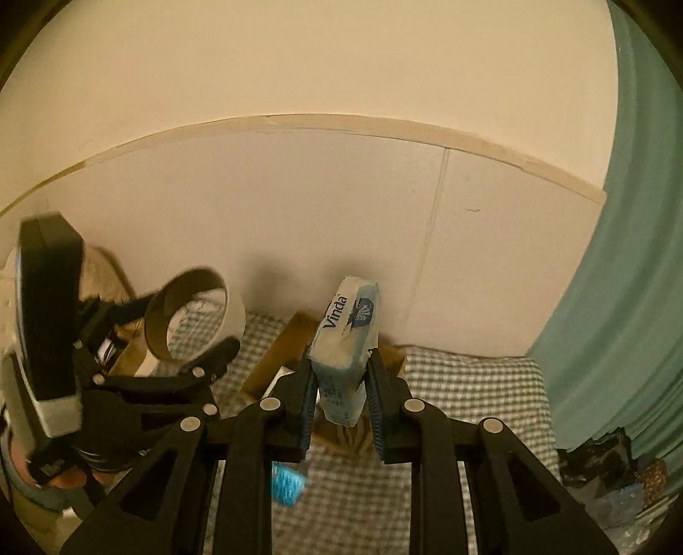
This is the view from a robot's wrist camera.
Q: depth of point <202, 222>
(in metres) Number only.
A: 0.495
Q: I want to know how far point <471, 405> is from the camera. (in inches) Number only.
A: 16.9
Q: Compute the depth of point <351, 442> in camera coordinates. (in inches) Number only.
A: 15.2
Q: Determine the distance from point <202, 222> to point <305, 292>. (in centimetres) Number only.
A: 27.2
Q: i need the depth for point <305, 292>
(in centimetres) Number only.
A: 54.9
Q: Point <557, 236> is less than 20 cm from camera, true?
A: no
